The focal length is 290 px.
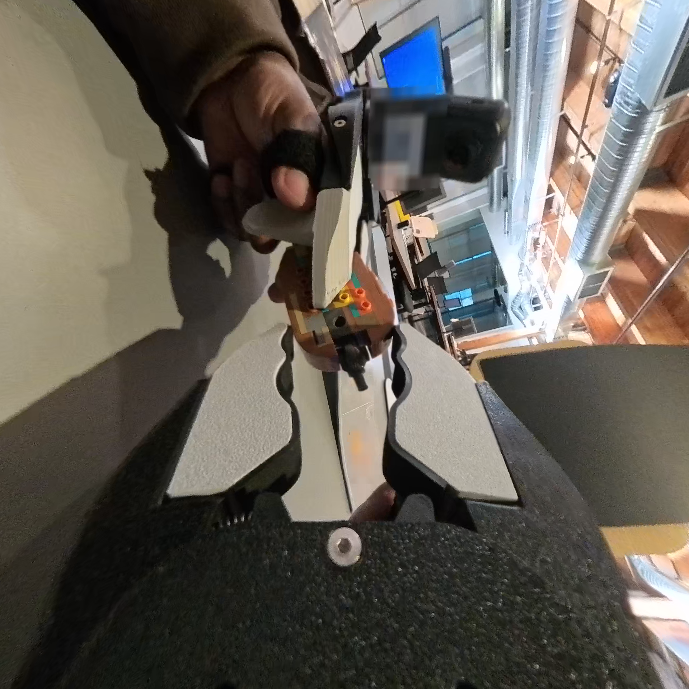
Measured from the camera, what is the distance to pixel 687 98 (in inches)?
91.34

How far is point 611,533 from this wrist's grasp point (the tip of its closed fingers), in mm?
559

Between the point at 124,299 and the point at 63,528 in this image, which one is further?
the point at 124,299

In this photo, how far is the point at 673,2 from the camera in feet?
5.574

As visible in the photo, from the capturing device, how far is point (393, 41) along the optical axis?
461.6 cm

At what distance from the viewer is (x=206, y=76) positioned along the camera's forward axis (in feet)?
0.568

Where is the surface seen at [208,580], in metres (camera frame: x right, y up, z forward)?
(-0.021, -0.037, 0.045)

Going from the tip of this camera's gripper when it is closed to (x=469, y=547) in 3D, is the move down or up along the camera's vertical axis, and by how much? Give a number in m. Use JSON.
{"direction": "down", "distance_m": 0.044}

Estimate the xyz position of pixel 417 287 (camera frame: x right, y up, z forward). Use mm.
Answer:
(989, 762, 3896)

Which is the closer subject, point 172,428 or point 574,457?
point 172,428

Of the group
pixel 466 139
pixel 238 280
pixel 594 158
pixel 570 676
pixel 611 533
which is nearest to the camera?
pixel 570 676

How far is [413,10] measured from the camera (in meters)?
4.352

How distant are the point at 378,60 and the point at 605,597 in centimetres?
652.9

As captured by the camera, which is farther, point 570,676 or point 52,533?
point 52,533

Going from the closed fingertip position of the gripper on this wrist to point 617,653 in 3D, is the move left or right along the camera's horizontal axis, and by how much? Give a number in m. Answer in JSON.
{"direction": "right", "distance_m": 0.041}

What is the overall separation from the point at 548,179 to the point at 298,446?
21.472 feet

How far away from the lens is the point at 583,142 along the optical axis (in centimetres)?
386.9

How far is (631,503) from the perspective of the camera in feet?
1.428

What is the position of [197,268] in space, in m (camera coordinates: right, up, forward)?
(-0.095, 0.049, 0.187)

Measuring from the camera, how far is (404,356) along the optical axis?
0.346 ft

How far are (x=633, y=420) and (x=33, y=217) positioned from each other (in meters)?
0.741

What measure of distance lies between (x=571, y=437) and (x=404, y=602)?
591mm

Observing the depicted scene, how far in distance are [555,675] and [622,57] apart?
511.0 centimetres

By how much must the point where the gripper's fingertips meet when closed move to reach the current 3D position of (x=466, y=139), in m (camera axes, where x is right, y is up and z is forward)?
(0.077, 0.120, 0.036)

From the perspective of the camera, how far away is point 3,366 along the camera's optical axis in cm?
9.8

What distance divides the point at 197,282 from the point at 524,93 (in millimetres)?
6051

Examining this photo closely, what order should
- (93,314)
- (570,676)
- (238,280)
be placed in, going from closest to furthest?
1. (570,676)
2. (93,314)
3. (238,280)
